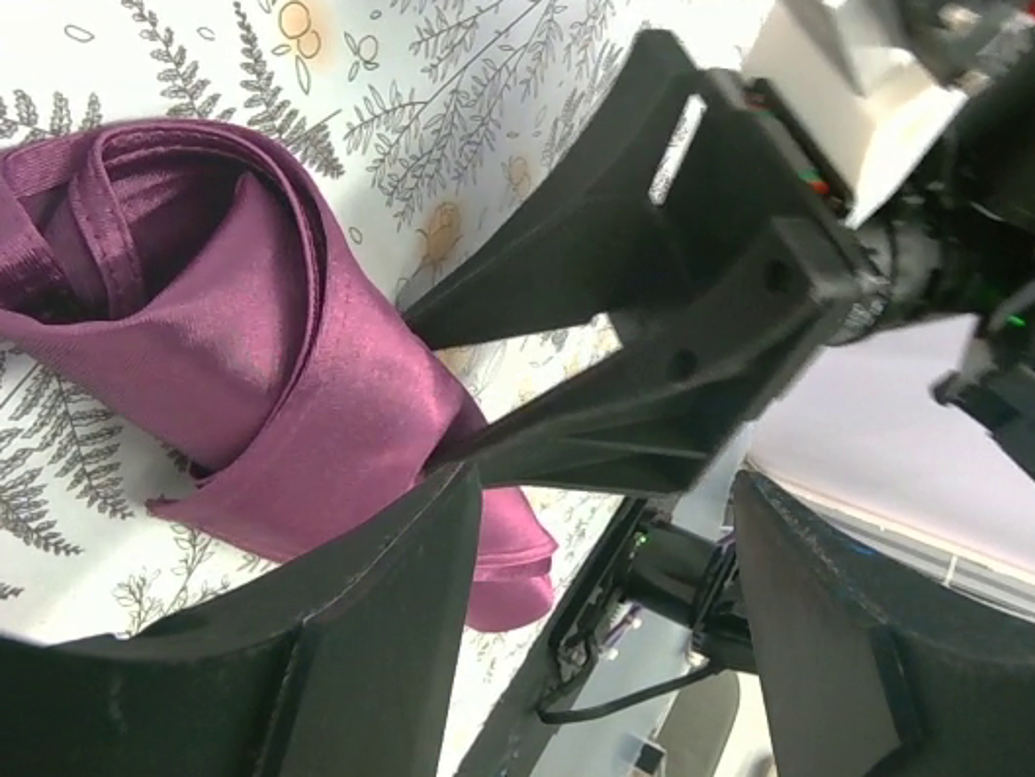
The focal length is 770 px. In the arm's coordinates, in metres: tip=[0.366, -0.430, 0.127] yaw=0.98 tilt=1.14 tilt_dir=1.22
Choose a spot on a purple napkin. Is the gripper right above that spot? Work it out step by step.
Purple napkin: pixel (141, 243)
Where the gripper would land: (351, 394)
Offset right in the picture ≈ -0.016 m
Offset up in the picture ≈ 0.039 m
Picture right, in the arm's axes = (cos(yaw), sin(yaw)) = (cos(0.98), sin(0.98)) = (0.557, 0.830)
Picture up, in the arm's axes = (-sin(yaw), cos(yaw)) = (-0.830, 0.557)
Move = offset right · picture right + offset up · picture up = -0.016 · (0.557, 0.830) + 0.039 · (-0.830, 0.557) = (-0.041, 0.008) m
Target = tip + move = (0.366, -0.430) + (-0.041, 0.008) = (0.325, -0.422) m
Distance to move = √((-0.041)² + 0.008²) = 0.042 m
Lined up (within 0.02 m)? 0.042 ≥ 0.02, so no
